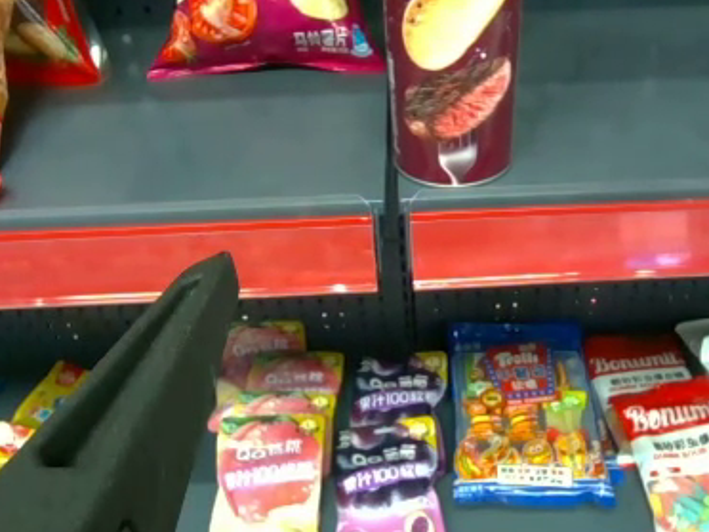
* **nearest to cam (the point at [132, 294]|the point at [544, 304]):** The point at [132, 294].
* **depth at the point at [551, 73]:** 44 centimeters.
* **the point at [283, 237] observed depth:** 32 centimeters.
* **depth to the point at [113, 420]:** 9 centimeters.
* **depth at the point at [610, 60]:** 45 centimeters.
